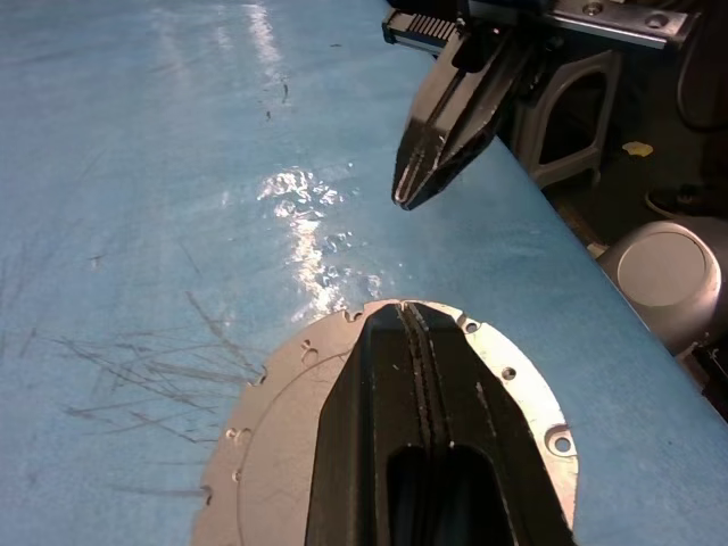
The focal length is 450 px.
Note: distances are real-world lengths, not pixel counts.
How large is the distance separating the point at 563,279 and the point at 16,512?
22.1cm

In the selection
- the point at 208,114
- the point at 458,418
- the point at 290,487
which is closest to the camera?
the point at 458,418

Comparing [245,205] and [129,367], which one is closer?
[129,367]

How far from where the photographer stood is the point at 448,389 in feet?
0.227

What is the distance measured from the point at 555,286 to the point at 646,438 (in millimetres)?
66

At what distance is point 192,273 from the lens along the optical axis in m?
0.214

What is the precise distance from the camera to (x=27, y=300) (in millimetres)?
213

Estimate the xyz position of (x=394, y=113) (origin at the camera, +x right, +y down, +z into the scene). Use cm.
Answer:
(1.7, -10.4, 28.6)

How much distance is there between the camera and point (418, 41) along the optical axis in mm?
196

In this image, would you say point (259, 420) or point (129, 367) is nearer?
point (259, 420)

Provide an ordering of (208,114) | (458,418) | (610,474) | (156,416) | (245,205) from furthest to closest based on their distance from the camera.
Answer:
(208,114) > (245,205) > (156,416) > (610,474) > (458,418)

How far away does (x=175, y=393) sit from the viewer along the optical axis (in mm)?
174

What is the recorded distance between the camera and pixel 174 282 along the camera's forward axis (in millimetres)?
211

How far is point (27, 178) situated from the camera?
28.1 cm

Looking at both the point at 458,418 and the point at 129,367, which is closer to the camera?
the point at 458,418

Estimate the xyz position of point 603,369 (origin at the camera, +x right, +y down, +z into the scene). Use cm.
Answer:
(8.6, 3.4, 16.2)

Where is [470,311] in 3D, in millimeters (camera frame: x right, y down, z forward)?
(42, 15, 185)

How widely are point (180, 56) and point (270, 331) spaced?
0.304 m

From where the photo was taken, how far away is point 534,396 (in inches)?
5.53

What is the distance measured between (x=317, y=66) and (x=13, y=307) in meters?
0.252

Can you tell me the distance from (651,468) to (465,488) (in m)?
0.111

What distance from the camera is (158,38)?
1.335 feet
